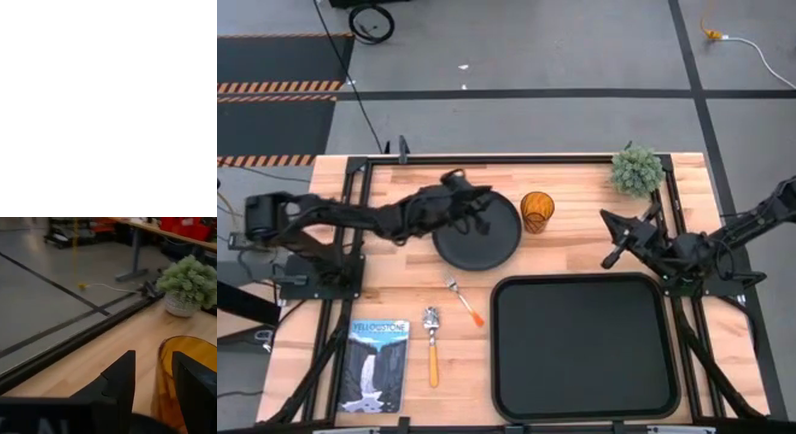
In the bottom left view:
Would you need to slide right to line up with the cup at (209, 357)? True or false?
true

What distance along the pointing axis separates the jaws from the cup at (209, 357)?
0.118 meters

